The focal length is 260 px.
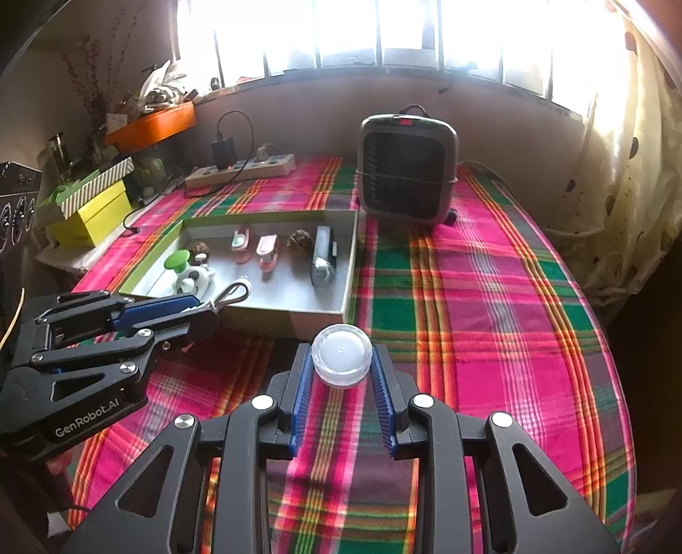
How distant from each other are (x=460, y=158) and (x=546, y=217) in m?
0.303

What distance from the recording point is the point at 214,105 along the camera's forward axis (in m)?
0.527

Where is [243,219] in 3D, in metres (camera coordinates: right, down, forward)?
(-0.118, -0.081, 0.301)

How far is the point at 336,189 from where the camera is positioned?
412 mm

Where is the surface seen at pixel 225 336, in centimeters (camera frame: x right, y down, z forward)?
(-9.9, 4.4, 21.0)

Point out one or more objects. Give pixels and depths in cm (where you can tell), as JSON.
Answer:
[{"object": "yellow box", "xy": [92, 217]}, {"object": "curtain", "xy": [618, 171]}, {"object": "small clear round jar", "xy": [341, 360]}, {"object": "orange tray", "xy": [149, 126], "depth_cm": 41.0}]

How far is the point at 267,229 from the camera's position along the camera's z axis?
307mm

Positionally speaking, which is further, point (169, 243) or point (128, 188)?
point (128, 188)

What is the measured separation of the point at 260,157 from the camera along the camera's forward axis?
494mm

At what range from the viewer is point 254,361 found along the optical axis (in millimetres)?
192

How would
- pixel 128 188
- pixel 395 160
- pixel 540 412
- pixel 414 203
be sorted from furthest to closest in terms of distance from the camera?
pixel 128 188
pixel 414 203
pixel 395 160
pixel 540 412

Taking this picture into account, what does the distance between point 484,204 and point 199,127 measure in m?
0.733

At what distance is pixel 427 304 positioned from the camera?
0.734ft

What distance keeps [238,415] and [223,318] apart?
0.144 m

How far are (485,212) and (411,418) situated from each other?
0.371m

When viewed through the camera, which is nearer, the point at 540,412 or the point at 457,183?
the point at 540,412

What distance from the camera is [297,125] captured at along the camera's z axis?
0.544 metres

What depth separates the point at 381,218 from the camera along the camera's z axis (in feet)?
1.077
